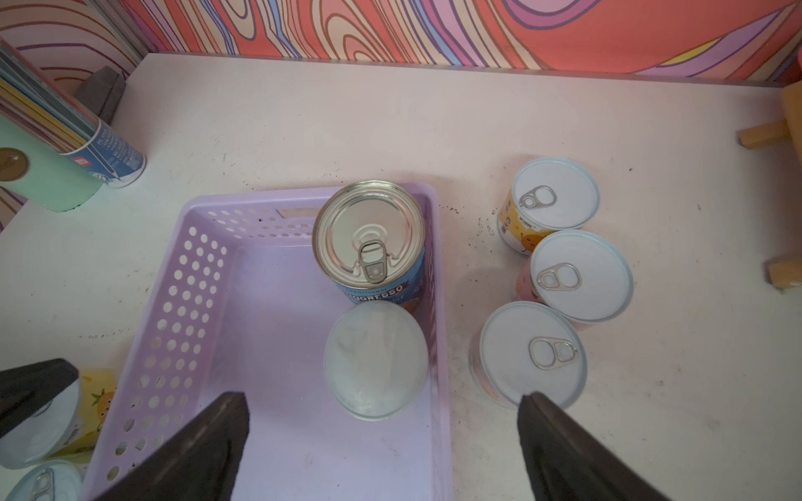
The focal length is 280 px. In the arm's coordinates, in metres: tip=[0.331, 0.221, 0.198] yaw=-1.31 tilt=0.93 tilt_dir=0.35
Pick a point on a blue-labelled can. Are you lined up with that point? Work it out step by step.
Blue-labelled can: pixel (369, 234)
Where the gripper would land, going straight down: (407, 405)
Error right in the image ~ -0.025 m
Error up in the image ~ 0.110 m
Image right, in the arm's axes = (cos(yaw), sin(yaw)) = (cos(-1.31), sin(-1.31)) = (0.258, -0.966)
Image up, in the arm's axes = (-sin(yaw), cos(yaw)) = (0.966, 0.258)
Move = error right * image right + error up * image up = -0.025 * (0.258, -0.966) + 0.110 * (0.966, 0.258) = (0.100, 0.053) m
Target = tip + move = (0.331, 0.221) + (0.100, 0.053) = (0.431, 0.274) m
Length of the move = sqrt(0.100**2 + 0.053**2) = 0.113 m
Lined up (within 0.02 m)? 0.113 >= 0.02, so no
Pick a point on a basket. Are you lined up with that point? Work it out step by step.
Basket: pixel (243, 310)
Where the gripper would land, going straight down: (407, 405)
Error right in the image ~ -0.190 m
Error up in the image ~ 0.088 m
Image right, in the arm's axes = (cos(yaw), sin(yaw)) = (cos(-1.31), sin(-1.31)) = (0.258, -0.966)
Image up, in the arm's axes = (-sin(yaw), cos(yaw)) = (0.966, 0.258)
Move = error right * image right + error up * image up = -0.190 * (0.258, -0.966) + 0.088 * (0.966, 0.258) = (0.036, 0.206) m
Target = tip + move = (0.331, 0.221) + (0.036, 0.206) = (0.367, 0.427) m
Length of the move = sqrt(0.036**2 + 0.206**2) = 0.209 m
Lined up (within 0.02 m)? 0.209 >= 0.02, so no
